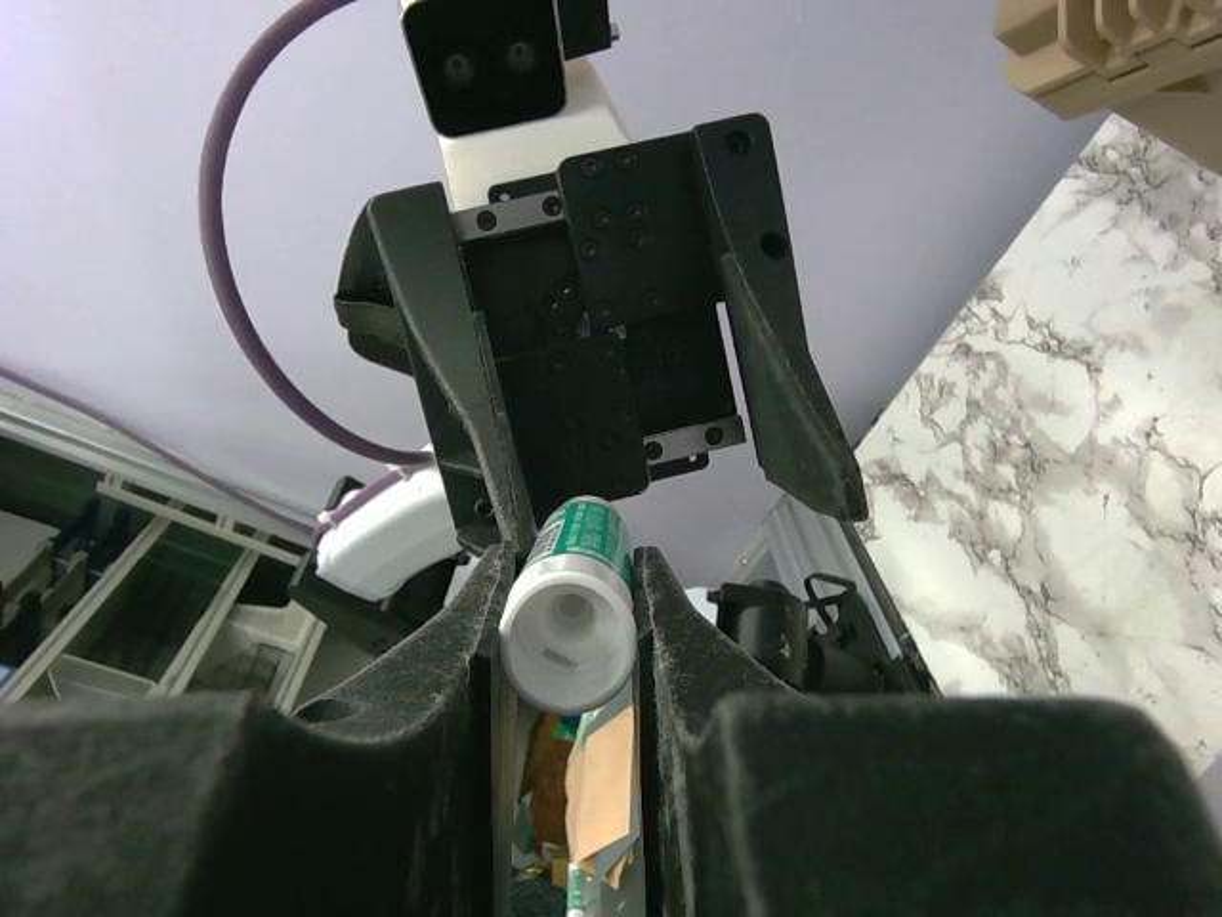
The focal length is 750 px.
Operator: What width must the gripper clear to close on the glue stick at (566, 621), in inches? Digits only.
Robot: 0.7
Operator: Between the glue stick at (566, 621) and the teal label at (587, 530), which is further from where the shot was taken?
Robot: teal label
